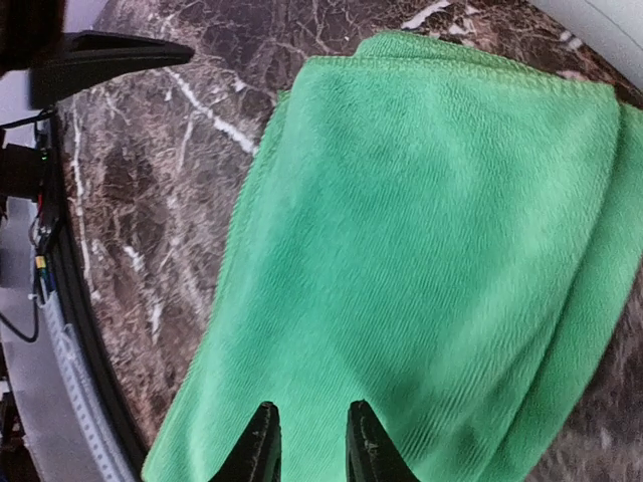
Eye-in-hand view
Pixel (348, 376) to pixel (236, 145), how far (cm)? 12.7 cm.
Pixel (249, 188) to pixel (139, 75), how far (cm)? 18.3 cm.
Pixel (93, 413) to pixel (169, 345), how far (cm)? 15.5 cm.
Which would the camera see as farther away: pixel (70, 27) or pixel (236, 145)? Pixel (70, 27).
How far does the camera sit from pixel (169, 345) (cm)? 19.5 cm.
